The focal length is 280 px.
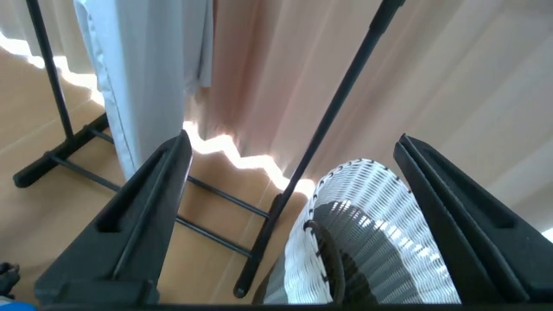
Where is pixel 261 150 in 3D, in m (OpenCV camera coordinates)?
(-0.056, -0.021, 1.030)

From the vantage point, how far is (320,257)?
418 millimetres

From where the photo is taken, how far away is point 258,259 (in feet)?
2.828

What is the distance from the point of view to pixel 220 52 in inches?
31.39

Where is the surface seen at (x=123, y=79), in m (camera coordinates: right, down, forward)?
(-0.226, -0.114, 0.412)

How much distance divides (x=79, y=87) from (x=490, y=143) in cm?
135.6

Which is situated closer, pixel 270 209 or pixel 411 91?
pixel 411 91

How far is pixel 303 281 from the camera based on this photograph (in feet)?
1.487

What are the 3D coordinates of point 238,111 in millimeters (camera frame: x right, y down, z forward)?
(-131, -154, 950)

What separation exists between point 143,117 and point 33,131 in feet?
2.236

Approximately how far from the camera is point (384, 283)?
0.700 m

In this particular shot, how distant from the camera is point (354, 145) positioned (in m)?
0.898

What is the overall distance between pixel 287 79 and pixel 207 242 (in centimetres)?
54.8

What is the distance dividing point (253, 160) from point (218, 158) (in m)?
0.135

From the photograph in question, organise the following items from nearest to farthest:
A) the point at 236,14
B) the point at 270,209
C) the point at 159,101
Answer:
the point at 159,101, the point at 236,14, the point at 270,209

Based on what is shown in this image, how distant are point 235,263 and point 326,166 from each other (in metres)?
0.445

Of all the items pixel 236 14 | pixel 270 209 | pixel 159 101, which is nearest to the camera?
pixel 159 101

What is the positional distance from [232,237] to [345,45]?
654 mm

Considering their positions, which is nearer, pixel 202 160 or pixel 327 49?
pixel 327 49

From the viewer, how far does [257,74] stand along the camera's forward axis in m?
0.818

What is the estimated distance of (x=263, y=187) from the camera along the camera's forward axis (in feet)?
3.452

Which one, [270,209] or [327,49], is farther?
[270,209]

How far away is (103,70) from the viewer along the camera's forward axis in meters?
0.401
